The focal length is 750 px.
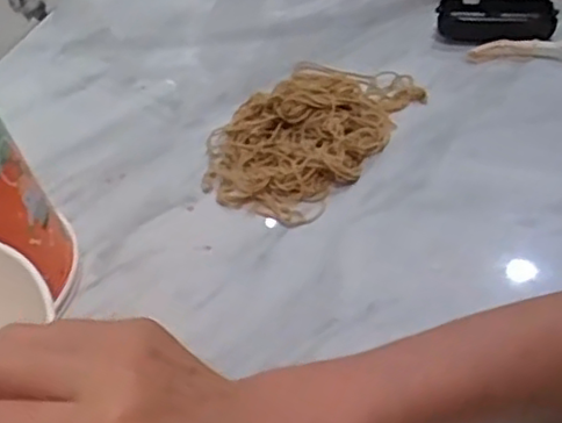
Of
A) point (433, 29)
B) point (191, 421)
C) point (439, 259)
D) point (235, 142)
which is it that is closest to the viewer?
point (191, 421)

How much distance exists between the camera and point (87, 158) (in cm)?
65.1

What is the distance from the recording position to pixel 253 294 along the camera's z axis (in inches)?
20.51

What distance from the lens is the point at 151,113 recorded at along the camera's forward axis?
0.681 m

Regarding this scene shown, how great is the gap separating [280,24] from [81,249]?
0.281 meters

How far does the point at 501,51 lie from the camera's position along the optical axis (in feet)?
2.257

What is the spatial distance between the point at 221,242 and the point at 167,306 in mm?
63

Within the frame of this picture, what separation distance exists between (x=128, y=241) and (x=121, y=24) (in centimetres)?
25.2

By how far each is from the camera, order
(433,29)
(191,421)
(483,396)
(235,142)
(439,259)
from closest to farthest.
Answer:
(191,421)
(483,396)
(439,259)
(235,142)
(433,29)

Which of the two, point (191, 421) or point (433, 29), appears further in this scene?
point (433, 29)

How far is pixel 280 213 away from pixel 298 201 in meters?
0.017

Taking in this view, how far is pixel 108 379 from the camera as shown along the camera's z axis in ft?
0.913

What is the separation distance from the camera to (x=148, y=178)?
0.623 m

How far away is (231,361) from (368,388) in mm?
178

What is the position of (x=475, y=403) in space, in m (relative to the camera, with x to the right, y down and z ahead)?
(0.092, 0.091, 0.356)

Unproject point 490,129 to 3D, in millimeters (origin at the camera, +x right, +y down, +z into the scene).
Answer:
(177, -69, 629)

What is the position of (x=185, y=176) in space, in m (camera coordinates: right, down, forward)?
(-0.079, -0.029, 0.617)

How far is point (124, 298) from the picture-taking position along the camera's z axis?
53.7cm

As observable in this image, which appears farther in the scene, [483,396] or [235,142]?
[235,142]

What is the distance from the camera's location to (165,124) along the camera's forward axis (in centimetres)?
66.6

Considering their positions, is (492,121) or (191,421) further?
(492,121)

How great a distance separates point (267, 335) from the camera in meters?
0.505

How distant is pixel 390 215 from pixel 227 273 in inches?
5.13
